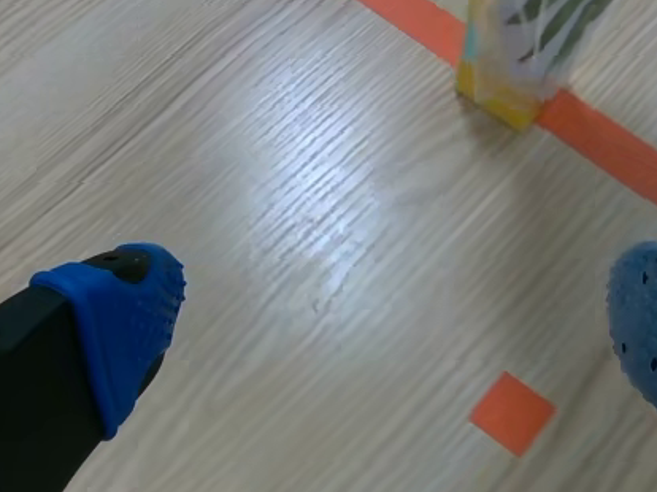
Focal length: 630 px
Query: is the point at 322,295 closer than 0.1 m to the camera
Result: nope
Query: From the camera, how far is the point at 346,435?
Result: 0.200 m
Query: So is the point at 178,480 further from the camera than 0.088 m, would you say?
Result: yep
Query: What distance is the point at 599,148 from the camera at?
Result: 0.229 m
Query: What's the distance from my viewpoint to the point at 370,216?
Result: 0.229 m
Query: Please report the distance between the lens and the point at 521,142.
Result: 0.234 m
Query: So how far is the point at 178,480 from the point at 346,435?
Result: 0.056 m
